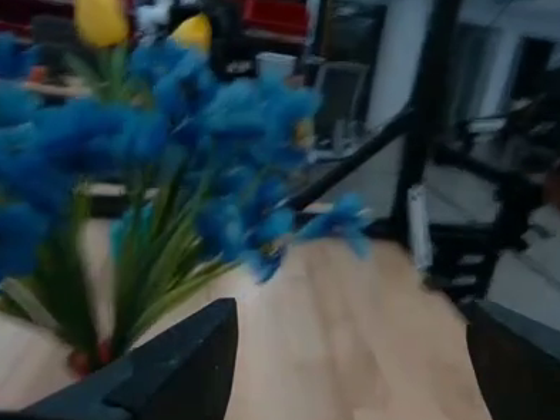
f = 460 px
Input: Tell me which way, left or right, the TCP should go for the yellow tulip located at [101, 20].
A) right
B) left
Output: B)
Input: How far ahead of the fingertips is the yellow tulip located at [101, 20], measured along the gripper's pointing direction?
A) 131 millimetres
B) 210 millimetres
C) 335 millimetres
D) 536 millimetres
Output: C)
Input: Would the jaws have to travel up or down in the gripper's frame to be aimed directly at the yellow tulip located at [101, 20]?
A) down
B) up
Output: B)
